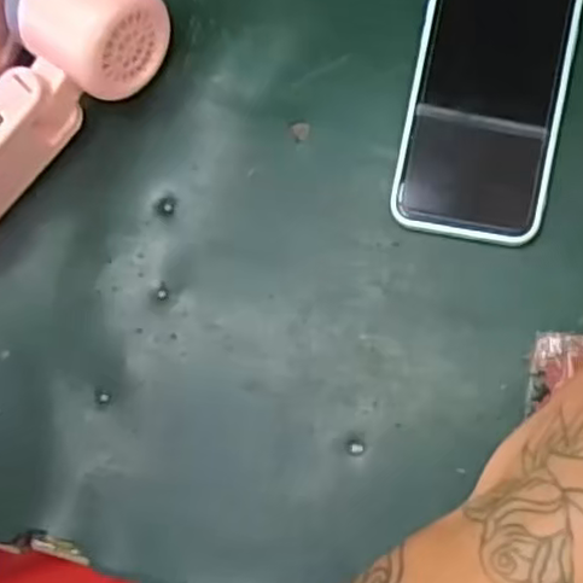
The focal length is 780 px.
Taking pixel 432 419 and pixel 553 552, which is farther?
pixel 432 419

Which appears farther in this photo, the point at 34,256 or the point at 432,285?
the point at 34,256

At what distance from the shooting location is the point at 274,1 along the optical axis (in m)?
0.428

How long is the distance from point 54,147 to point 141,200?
0.160 feet

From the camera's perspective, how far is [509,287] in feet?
1.220

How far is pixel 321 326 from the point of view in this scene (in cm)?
39.6

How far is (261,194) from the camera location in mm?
414

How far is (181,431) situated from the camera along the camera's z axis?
402 millimetres

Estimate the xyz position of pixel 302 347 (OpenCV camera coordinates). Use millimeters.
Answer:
(6, 28, 396)

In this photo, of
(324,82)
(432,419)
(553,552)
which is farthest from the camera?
(324,82)

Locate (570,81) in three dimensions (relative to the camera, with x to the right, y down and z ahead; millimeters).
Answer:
(138, -103, 382)

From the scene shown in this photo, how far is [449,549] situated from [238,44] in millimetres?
277

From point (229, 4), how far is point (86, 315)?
17.7 cm

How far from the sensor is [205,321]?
1.343ft

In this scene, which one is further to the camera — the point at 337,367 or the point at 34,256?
the point at 34,256

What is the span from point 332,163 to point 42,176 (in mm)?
148

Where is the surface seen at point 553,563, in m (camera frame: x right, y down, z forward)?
(0.094, 0.098, 0.264)

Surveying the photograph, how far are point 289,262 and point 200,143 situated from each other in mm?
77

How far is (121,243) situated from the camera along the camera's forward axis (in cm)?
42.4

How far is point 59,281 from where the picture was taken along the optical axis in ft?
1.404

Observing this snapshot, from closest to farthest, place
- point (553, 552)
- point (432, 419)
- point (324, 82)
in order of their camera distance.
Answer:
point (553, 552) → point (432, 419) → point (324, 82)

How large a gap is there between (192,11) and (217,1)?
0.014 m

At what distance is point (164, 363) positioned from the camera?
1.342 ft
